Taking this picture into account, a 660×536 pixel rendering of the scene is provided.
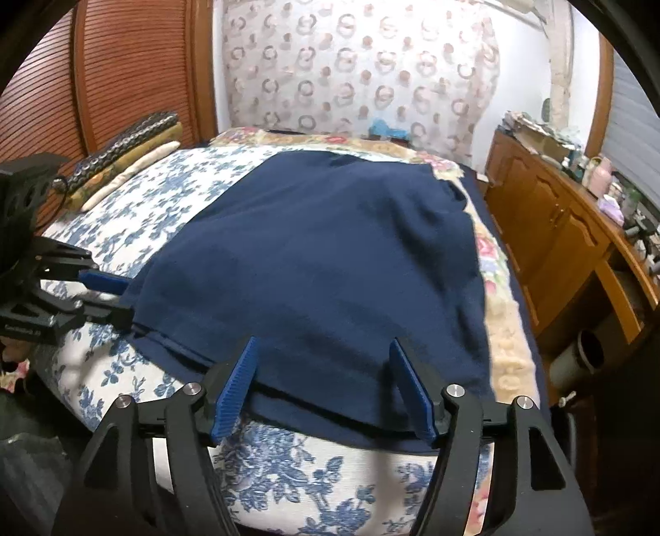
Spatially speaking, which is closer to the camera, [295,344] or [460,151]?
[295,344]

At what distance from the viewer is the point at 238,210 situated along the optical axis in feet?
0.769

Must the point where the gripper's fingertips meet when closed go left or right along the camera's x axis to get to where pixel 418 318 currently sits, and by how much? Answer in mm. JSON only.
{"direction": "right", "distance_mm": 55}

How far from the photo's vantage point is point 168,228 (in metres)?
0.244

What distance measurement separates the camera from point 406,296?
0.148m

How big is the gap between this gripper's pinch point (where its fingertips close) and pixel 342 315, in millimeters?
19

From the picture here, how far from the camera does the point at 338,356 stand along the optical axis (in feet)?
0.407

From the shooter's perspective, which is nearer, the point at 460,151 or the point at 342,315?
the point at 342,315

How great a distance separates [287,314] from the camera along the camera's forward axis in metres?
0.135

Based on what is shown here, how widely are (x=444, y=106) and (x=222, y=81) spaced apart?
6.178 ft

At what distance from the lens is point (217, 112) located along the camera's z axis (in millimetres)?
1895

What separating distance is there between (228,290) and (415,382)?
0.375 ft

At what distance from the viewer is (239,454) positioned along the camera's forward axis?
10.3cm

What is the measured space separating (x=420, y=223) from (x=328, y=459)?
0.526ft

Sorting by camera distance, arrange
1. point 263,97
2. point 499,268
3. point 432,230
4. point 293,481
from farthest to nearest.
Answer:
point 263,97, point 499,268, point 432,230, point 293,481

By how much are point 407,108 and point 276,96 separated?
3.521ft

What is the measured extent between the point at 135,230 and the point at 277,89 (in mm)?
2068

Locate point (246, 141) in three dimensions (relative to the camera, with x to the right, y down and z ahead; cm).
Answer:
(-42.2, -74.0, 124.8)

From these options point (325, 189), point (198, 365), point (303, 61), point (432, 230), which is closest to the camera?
point (198, 365)

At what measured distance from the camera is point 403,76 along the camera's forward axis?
1422 mm

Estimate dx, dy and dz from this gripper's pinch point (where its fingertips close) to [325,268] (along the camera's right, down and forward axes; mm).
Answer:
(1, -40, 31)

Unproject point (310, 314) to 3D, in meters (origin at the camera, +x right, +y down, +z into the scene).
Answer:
(-0.006, 0.022, 0.135)

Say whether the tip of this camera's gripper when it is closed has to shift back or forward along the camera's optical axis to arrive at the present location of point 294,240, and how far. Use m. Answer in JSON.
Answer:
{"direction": "forward", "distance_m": 0.051}

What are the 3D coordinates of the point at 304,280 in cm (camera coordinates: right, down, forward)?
(-1.1, 0.4, 15.2)

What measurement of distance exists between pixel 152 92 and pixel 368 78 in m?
1.510

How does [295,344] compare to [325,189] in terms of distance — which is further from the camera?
[325,189]

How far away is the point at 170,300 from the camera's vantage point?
0.143m
